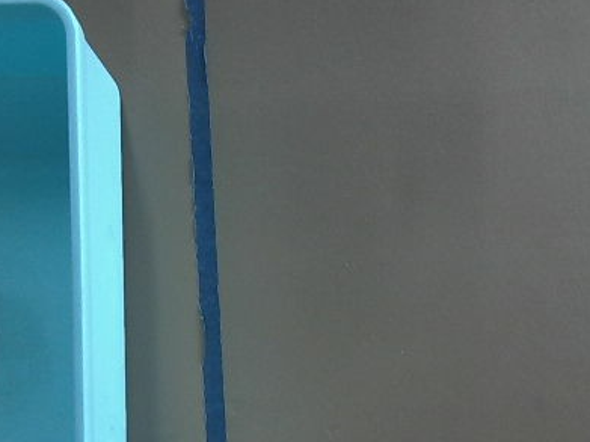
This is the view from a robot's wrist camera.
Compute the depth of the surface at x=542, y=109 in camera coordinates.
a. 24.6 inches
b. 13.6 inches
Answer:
b. 13.6 inches
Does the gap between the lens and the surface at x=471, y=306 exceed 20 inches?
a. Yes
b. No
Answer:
b. No
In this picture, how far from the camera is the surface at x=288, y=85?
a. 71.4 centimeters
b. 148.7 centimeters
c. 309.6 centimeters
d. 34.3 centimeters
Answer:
d. 34.3 centimeters
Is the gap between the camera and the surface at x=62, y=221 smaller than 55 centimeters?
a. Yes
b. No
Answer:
a. Yes
